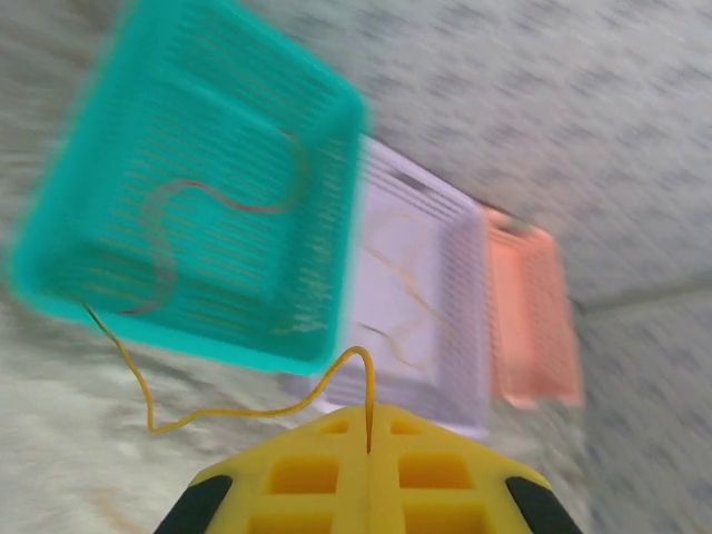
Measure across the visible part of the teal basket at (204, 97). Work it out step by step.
Physical size ~ 26.4 cm
Edge pixels: (63, 140), (355, 213)
Apparent size = sqrt((355 - 63)**2 + (213 - 140)**2) = 301 px
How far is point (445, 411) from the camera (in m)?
0.586
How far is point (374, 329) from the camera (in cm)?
57.9
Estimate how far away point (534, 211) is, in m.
0.744
